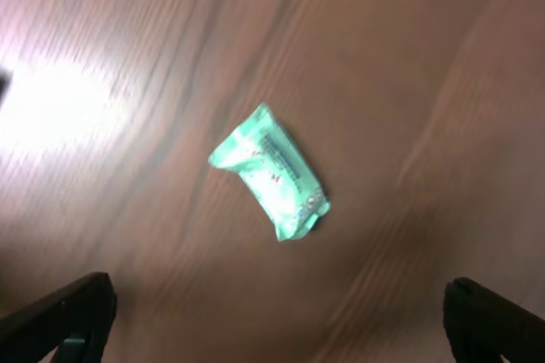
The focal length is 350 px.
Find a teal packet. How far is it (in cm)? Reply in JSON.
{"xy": [258, 154], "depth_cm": 30.3}
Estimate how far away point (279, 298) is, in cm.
37.1
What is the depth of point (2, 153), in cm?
31.8
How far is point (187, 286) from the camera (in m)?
0.35
